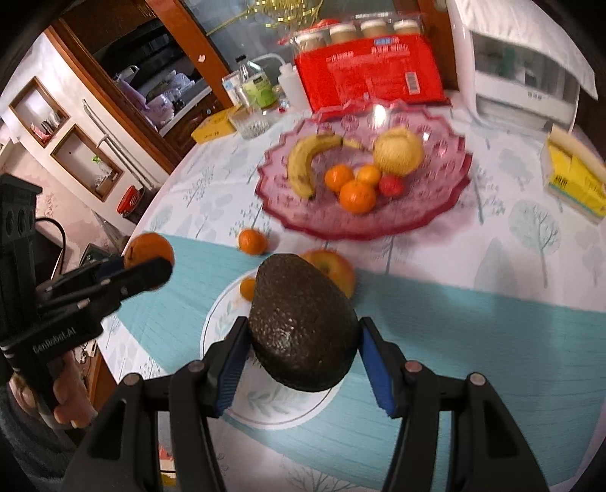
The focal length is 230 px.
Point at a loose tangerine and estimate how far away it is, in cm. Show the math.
Pixel: (253, 240)
Edge pixels: (237, 242), (268, 242)
Apparent span = 268 − 237 = 31 px
True span ≈ 4.2 cm
Distance from the camera = focal length × true span ÷ apparent span = 230 × 4.2 ÷ 31 = 31.2 cm
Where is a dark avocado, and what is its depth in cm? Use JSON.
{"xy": [303, 322], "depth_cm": 9.5}
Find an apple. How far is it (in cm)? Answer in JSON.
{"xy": [333, 267], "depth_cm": 21.7}
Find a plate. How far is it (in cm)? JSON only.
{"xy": [261, 413], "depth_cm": 21.8}
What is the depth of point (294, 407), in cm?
21.1
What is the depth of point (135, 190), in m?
1.18
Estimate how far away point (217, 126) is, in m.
0.57
